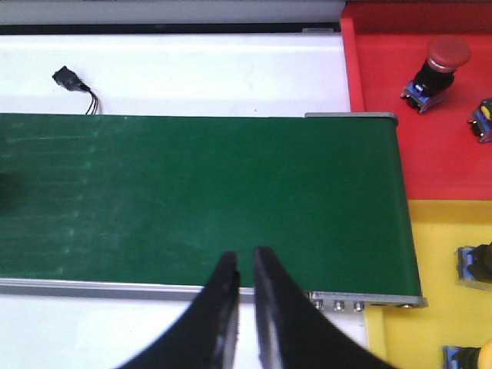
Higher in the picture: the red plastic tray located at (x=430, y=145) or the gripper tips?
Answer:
The red plastic tray located at (x=430, y=145)
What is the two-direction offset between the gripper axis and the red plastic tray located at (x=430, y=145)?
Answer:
Right: 0.184 metres; down: 0.033 metres
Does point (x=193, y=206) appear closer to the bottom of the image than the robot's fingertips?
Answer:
No
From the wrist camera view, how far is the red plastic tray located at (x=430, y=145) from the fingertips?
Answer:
0.321 metres
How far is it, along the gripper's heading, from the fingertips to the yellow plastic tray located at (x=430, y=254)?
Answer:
0.183 metres
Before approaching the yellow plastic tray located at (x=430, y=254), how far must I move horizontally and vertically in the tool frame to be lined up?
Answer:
Right: 0.160 metres; down: 0.107 metres
